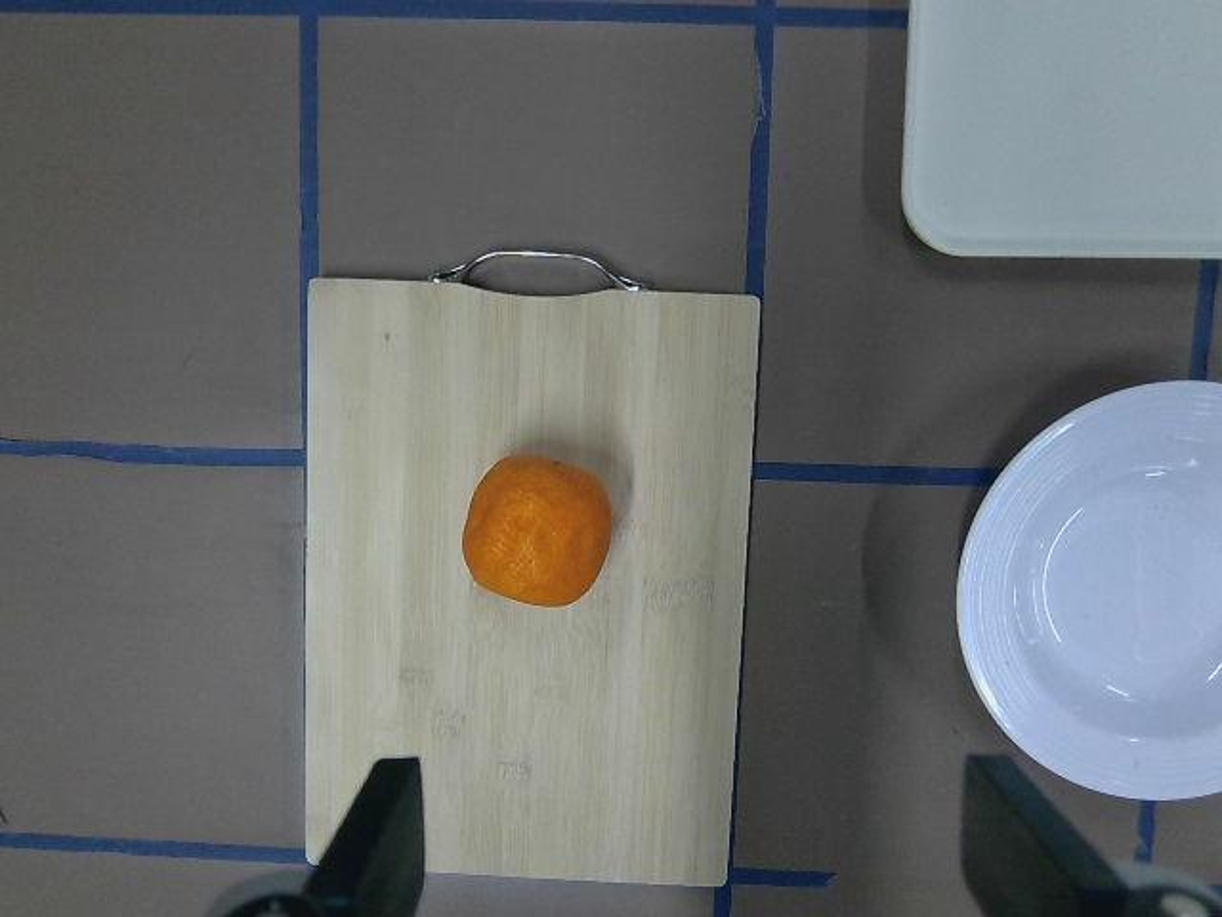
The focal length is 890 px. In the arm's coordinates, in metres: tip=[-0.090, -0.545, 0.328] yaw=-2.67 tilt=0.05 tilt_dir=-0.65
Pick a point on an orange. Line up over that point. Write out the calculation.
Orange: pixel (539, 530)
Spot straight below the gripper: (656, 524)
Gap right in the image ~ -0.056 m
Gap up in the image ~ 0.008 m
Image right, in the arm's axes = (cos(yaw), sin(yaw)) = (cos(-2.67), sin(-2.67)) = (-0.891, -0.454)
Image up, in the arm's axes = (-sin(yaw), cos(yaw)) = (0.454, -0.891)
Move = gap right * image right + gap up * image up = -0.056 * (-0.891, -0.454) + 0.008 * (0.454, -0.891) = (0.054, 0.018) m
New position = tip + move = (-0.090, -0.545) + (0.054, 0.018) = (-0.036, -0.527) m
Distance to move = sqrt(0.054**2 + 0.018**2) = 0.057 m
Lined up before the move (within 0.02 m)? 0.057 >= 0.02, so no
